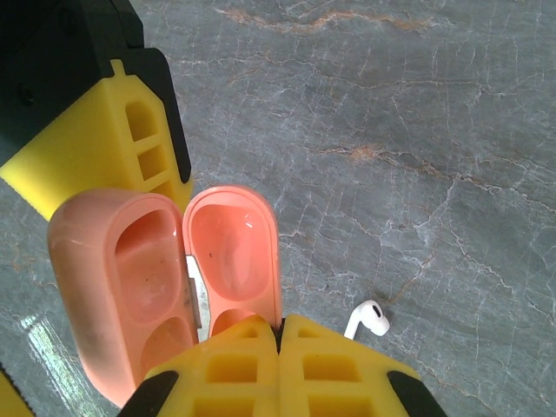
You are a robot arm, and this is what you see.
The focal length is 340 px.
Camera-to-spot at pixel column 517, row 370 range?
approximately 19.3 centimetres

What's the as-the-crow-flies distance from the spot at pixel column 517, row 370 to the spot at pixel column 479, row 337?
approximately 2.4 centimetres

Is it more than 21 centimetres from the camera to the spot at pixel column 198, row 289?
no

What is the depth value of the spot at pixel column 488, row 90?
approximately 22.1 centimetres

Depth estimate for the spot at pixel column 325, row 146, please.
approximately 24.7 centimetres

